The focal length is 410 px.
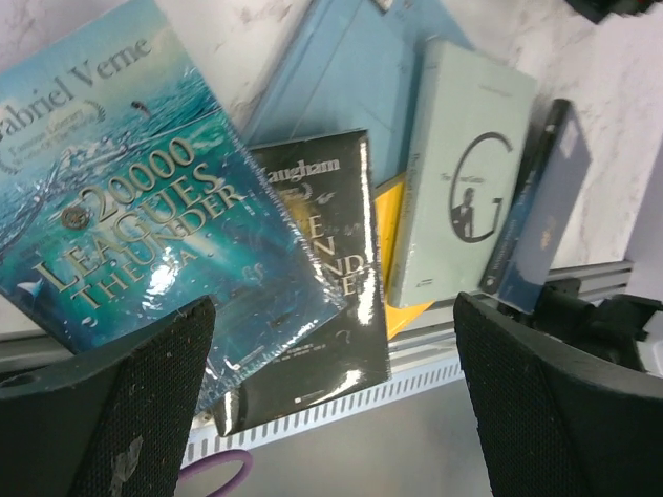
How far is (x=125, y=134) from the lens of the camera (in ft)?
0.683

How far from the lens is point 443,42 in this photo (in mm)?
304

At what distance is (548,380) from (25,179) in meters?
0.233

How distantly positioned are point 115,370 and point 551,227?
49.5cm

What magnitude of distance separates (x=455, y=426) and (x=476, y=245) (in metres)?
0.296

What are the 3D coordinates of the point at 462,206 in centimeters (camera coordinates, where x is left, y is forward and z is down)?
(-11.9, 37.1, -3.9)

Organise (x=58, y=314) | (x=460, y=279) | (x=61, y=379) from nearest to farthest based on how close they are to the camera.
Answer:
(x=61, y=379) < (x=58, y=314) < (x=460, y=279)

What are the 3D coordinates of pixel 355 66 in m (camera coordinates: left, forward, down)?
(-0.018, 0.306, -0.136)

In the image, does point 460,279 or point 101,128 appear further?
point 460,279

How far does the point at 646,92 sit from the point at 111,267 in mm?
728

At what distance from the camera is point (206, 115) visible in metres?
0.219

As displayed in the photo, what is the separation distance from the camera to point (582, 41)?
0.469 metres

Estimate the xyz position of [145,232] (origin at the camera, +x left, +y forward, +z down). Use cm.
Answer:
(10.3, 22.7, -0.9)

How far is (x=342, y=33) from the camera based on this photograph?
0.961ft

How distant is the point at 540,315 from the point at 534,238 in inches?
6.32

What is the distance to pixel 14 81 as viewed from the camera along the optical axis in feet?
0.609

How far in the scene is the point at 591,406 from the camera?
66 mm

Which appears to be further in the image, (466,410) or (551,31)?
(466,410)

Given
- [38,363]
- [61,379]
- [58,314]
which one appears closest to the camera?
[61,379]

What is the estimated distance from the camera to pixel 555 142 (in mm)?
416

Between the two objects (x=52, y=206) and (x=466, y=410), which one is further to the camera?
(x=466, y=410)

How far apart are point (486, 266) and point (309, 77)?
26.6 centimetres

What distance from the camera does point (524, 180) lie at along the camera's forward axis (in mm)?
423
